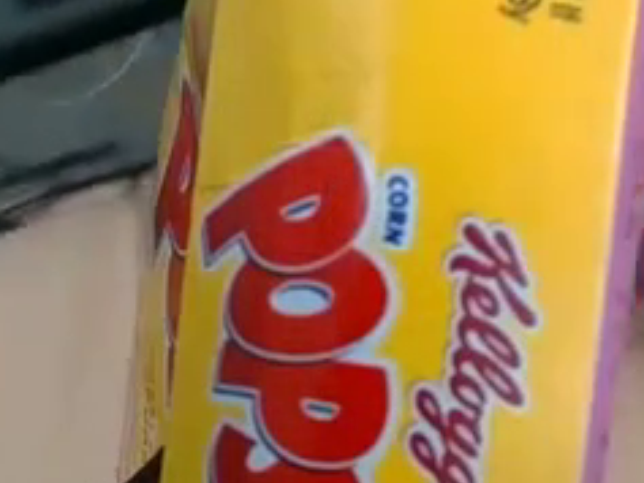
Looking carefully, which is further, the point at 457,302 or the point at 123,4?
the point at 123,4

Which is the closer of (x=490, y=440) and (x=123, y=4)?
(x=490, y=440)

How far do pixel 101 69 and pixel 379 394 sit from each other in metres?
0.891

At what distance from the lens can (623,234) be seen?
70 mm

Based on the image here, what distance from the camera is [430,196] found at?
66 mm

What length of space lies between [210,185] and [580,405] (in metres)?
0.032

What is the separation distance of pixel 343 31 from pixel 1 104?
0.928m

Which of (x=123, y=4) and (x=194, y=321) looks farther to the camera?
(x=123, y=4)

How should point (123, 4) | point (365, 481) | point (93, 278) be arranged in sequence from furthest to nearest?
point (123, 4) > point (93, 278) > point (365, 481)

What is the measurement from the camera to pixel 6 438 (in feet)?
1.179

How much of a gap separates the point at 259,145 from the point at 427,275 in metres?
0.016

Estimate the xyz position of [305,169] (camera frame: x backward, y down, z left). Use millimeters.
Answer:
(-66, -5, 1)

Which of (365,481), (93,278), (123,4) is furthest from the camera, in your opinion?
(123,4)

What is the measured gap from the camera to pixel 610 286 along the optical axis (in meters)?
0.069

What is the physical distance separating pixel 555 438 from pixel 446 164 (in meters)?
0.021

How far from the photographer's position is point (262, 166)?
0.067 metres

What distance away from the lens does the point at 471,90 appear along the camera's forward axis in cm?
6.7

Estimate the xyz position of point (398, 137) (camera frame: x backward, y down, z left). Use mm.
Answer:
(-66, -7, -5)

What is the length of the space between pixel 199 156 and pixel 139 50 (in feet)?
2.912

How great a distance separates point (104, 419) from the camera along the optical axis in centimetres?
35.7

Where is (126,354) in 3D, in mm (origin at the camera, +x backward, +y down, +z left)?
(-382, 50, 87)

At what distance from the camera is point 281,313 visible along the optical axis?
0.065 m

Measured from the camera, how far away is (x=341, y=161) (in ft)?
0.217
